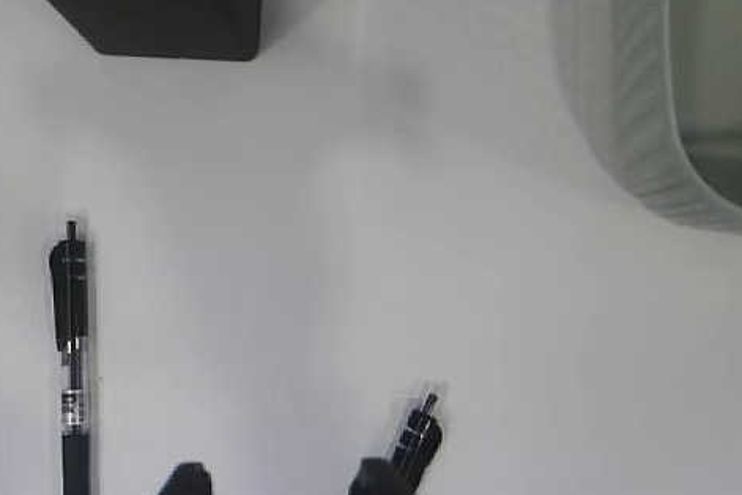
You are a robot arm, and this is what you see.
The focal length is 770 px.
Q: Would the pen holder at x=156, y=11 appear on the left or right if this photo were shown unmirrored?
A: left
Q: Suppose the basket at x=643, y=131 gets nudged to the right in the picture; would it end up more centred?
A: no
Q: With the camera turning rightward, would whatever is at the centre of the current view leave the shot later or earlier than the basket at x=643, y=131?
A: earlier
